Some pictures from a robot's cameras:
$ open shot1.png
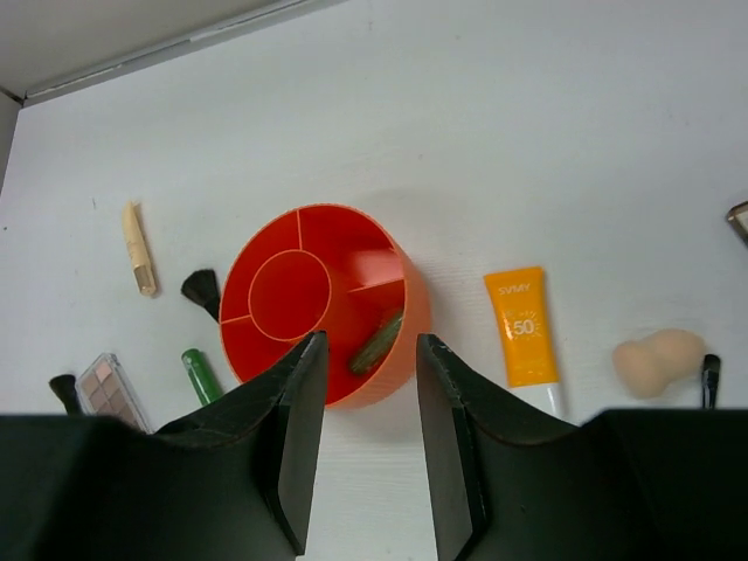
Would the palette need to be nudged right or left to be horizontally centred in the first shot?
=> right
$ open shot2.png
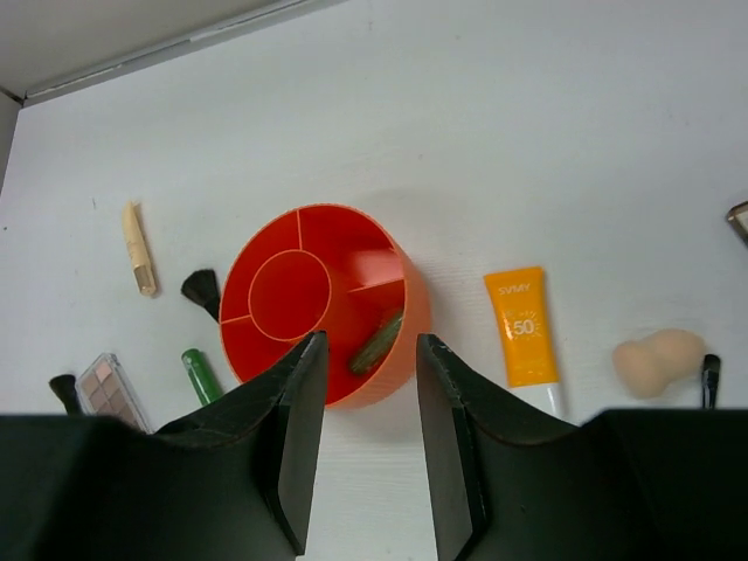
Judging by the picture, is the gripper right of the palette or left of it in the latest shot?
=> right
